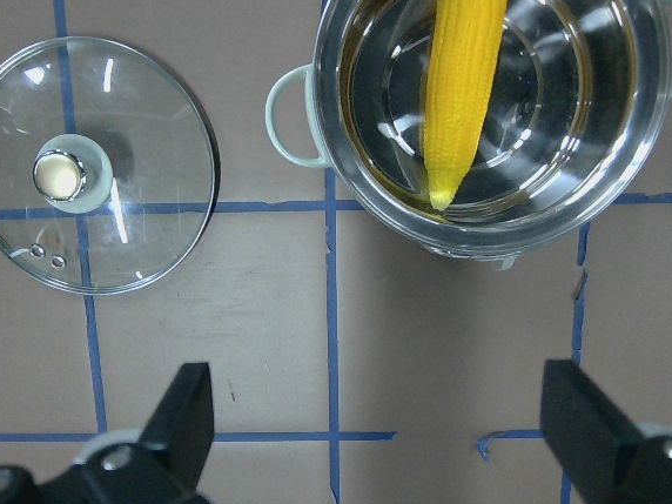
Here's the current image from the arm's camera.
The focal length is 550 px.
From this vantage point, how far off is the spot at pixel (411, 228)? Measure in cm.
38.6 cm
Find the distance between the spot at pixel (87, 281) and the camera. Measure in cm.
54.0 cm
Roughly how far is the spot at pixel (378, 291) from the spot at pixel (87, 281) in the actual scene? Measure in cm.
28.5 cm
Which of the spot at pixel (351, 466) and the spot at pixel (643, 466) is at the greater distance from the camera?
the spot at pixel (351, 466)
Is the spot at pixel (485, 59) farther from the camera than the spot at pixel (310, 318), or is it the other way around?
the spot at pixel (310, 318)
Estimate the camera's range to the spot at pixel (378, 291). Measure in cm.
53.4 cm
